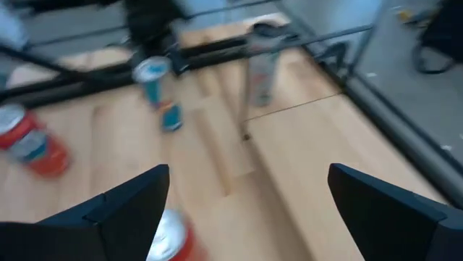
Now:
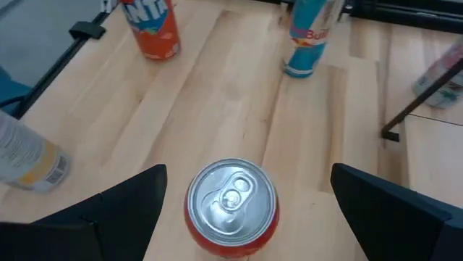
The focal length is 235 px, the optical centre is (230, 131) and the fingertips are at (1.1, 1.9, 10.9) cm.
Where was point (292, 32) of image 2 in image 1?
[153, 104]
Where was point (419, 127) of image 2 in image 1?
[256, 125]
